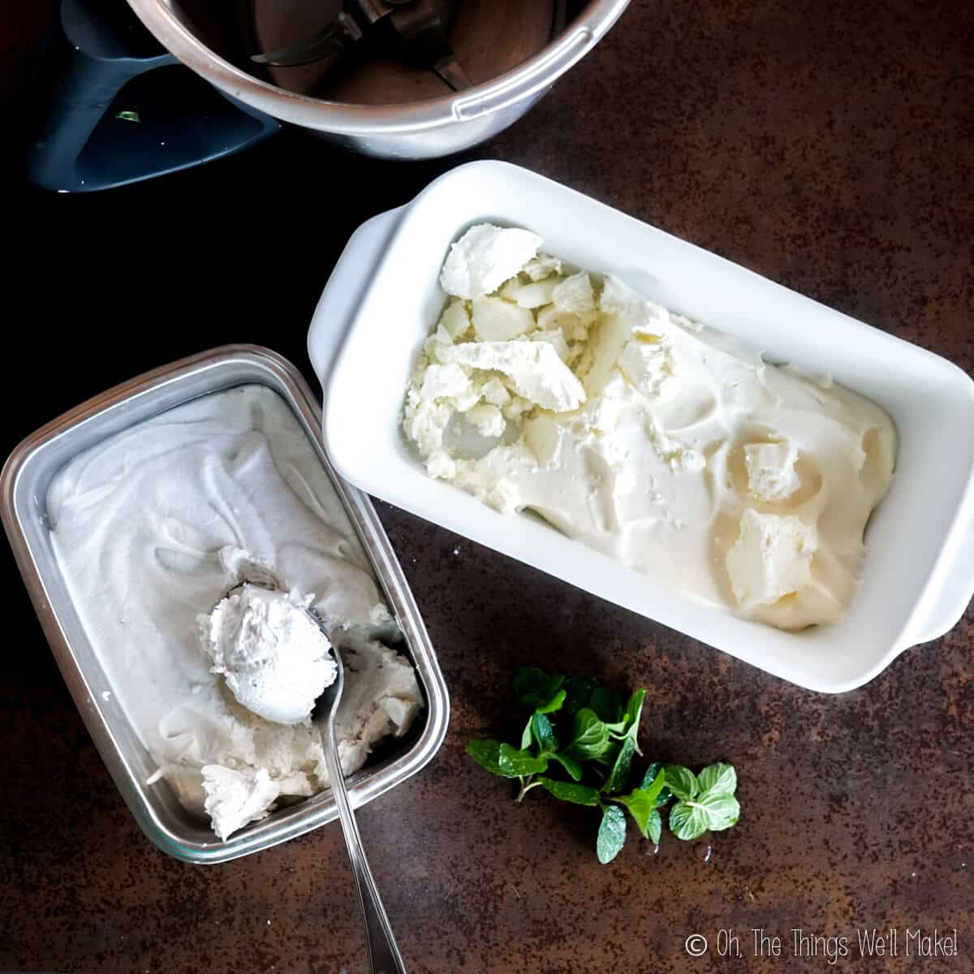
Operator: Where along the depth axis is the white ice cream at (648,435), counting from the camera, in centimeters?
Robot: ~56.1 centimeters
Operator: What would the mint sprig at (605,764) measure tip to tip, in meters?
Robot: ~0.104 meters
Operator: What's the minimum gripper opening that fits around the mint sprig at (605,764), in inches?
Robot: ~2.8 inches
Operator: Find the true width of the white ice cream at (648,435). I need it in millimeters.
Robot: ~97 millimeters
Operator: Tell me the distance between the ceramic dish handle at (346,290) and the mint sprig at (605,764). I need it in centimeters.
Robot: ~22.4 centimeters
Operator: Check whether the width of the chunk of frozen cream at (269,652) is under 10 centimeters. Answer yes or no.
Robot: Yes
